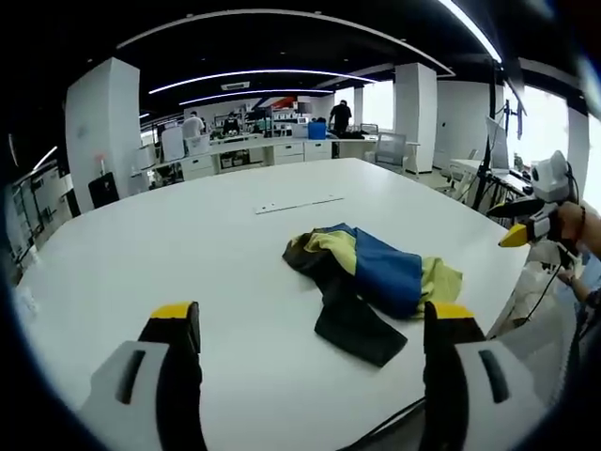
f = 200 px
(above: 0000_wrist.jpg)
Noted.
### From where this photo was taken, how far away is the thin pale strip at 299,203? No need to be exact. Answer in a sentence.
The z-distance from the camera to the thin pale strip at 299,203 is 2 ft.

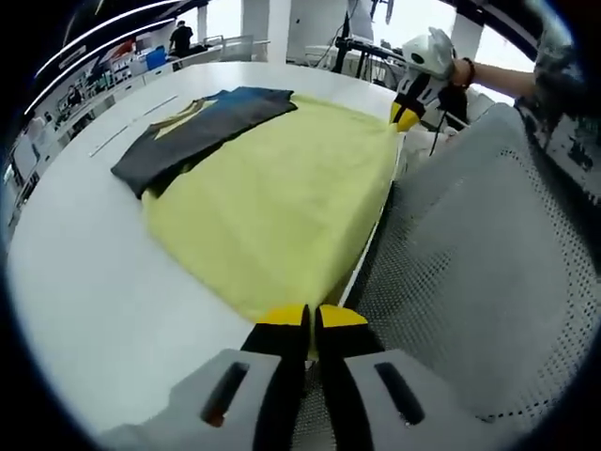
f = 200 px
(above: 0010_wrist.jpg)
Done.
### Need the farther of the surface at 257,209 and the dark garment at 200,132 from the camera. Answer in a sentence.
Comparing the dark garment at 200,132 and the surface at 257,209, the more distant object is the dark garment at 200,132.

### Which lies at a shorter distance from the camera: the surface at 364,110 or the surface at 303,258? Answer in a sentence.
Of the surface at 364,110 and the surface at 303,258, the one in front from the camera's view is the surface at 303,258.

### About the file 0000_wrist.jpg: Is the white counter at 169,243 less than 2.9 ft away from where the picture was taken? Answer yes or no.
yes

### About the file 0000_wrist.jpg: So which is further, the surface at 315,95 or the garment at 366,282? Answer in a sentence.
Looking at the surface at 315,95 and the garment at 366,282, the one further back is the surface at 315,95.

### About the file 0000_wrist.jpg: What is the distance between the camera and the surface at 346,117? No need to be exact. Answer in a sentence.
The range from the camera to the surface at 346,117 is 15 ft.

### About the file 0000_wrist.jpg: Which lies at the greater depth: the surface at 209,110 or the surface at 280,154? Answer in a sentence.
Given the surface at 209,110 and the surface at 280,154, the farther one from the lens is the surface at 209,110.

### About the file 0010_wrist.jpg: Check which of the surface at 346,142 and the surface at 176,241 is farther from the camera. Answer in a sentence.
Ranking the surface at 346,142 and the surface at 176,241 by depth, the farther comes out as the surface at 346,142.

